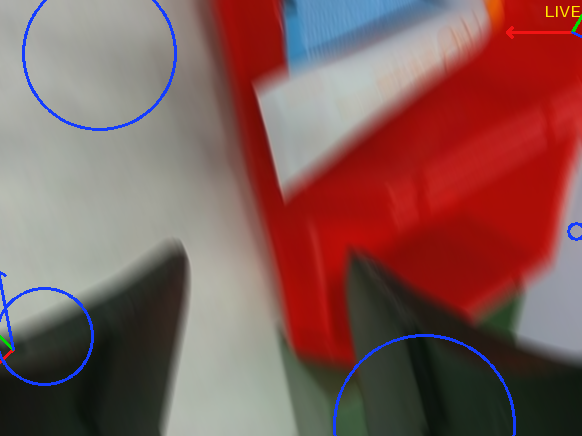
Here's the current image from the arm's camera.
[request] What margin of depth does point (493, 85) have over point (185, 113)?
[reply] 4.1 centimetres
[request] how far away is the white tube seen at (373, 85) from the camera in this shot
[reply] 21.1 centimetres
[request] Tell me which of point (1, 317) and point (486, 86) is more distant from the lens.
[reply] point (486, 86)
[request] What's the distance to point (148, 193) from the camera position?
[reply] 23.1 centimetres
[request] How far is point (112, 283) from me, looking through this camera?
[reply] 24.4 centimetres
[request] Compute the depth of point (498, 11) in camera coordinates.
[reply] 26.1 centimetres
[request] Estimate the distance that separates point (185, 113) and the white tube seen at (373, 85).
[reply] 8.7 centimetres
